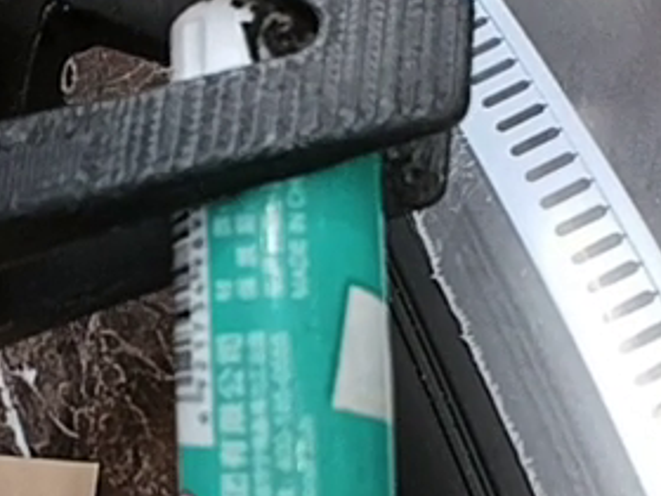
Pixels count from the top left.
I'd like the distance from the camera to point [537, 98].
275 millimeters

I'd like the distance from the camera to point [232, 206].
78 millimeters

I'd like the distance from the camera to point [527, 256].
256 millimeters

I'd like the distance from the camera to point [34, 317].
107 millimeters

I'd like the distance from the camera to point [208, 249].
78 millimeters

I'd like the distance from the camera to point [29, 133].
70 millimeters

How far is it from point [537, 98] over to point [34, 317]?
211 millimeters

